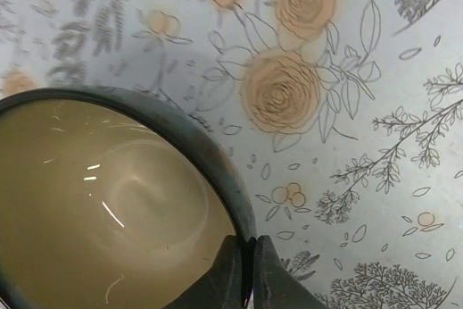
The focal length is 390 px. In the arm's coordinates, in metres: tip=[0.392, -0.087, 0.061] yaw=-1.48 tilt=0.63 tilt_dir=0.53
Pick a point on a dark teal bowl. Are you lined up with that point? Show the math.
Dark teal bowl: at (92, 221)
Spot straight below the gripper: (283, 199)
Offset right in the image ≈ -0.081 m
Offset up in the image ≈ -0.004 m
Image right, in the arm's axes = (cos(yaw), sin(yaw)) = (cos(-1.48), sin(-1.48)) = (0.091, -0.996)
Image up, in the arm's axes = (-sin(yaw), cos(yaw)) = (0.996, 0.091)
Move = offset right × image right + offset up × image up = -0.081 × (0.091, -0.996) + (-0.004) × (0.996, 0.091) = (-0.011, 0.080) m
Target = tip + move = (0.392, -0.087) + (-0.011, 0.080) = (0.381, -0.007) m
Distance to move = √((-0.011)² + 0.080²) = 0.081 m
Lined up (within 0.02 m)? 0.081 ≥ 0.02, so no
